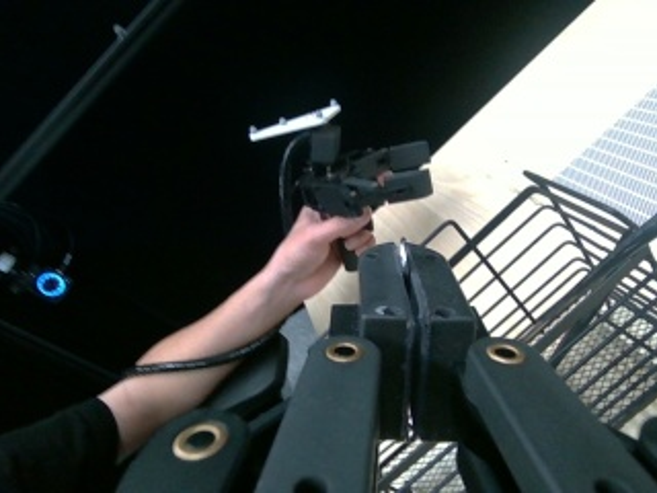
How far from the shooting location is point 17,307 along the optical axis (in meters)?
1.09

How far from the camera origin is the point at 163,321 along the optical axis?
132.1cm

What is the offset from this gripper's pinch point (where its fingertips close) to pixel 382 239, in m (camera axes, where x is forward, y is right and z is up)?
(0.432, 0.052, 0.015)

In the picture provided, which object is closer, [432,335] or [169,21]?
[432,335]

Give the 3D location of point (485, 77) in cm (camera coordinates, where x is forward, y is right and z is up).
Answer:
(118.7, 42.8, 46.1)

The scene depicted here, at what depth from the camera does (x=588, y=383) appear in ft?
0.87

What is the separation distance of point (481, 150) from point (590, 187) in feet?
0.52

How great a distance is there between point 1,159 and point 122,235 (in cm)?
29.5

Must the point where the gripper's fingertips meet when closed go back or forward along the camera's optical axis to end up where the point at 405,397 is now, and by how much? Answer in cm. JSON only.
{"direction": "back", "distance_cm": 3.0}

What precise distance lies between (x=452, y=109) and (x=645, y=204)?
3.108ft

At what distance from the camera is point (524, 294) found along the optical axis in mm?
355

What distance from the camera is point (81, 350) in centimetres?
115.7

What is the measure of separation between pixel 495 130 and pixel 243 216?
0.82 meters

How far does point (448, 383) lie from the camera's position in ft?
0.26

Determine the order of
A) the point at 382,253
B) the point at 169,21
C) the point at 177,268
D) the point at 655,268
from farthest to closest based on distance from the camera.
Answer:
the point at 177,268 → the point at 169,21 → the point at 655,268 → the point at 382,253

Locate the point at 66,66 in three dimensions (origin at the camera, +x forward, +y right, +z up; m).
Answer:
(0.908, -0.517, 0.357)

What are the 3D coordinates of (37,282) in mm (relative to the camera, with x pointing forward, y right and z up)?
(1103, -694, -86)

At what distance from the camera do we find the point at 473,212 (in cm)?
45.8

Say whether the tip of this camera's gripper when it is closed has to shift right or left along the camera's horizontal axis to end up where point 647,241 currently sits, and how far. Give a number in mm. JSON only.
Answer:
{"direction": "right", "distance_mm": 112}

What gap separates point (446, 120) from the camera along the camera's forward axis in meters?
1.22

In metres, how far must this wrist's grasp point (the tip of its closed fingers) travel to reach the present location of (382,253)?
0.007

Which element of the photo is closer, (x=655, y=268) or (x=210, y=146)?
(x=655, y=268)

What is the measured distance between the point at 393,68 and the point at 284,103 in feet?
0.95

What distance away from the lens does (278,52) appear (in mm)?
1029

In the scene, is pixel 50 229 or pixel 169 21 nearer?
pixel 169 21

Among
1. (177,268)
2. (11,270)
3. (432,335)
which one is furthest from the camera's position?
(177,268)

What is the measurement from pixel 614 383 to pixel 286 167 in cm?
34.2
